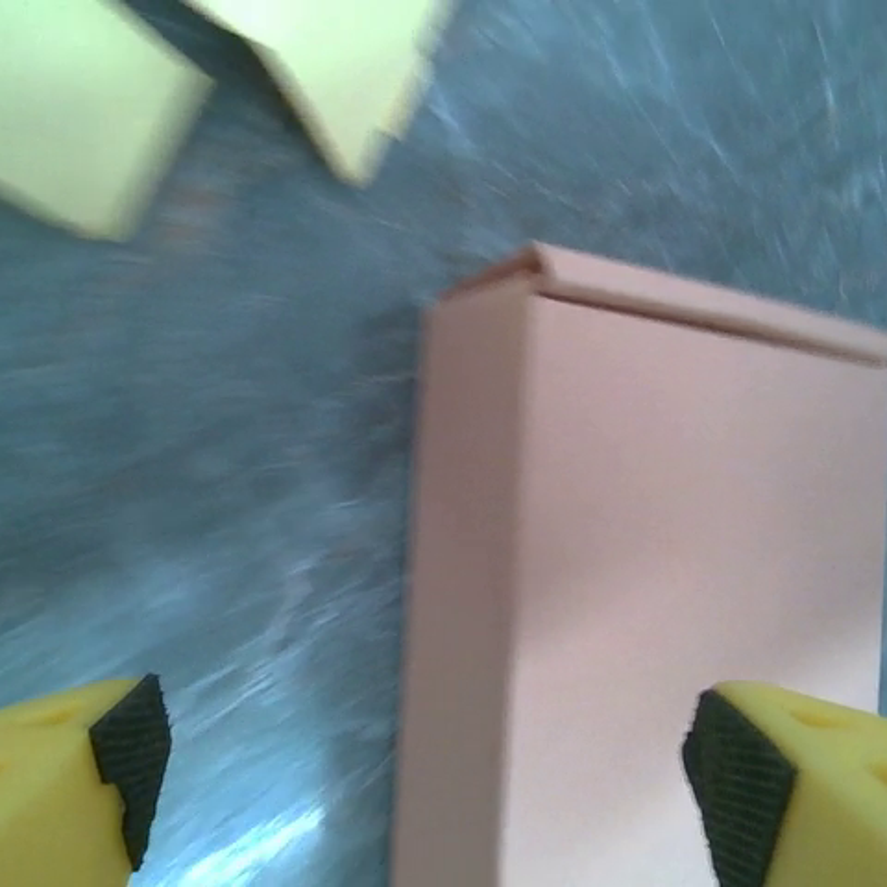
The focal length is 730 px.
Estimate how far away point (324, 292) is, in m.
0.149
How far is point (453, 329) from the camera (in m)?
0.147
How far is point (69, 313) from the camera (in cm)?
12.8
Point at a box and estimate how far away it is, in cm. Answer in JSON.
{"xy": [653, 451], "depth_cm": 13.4}
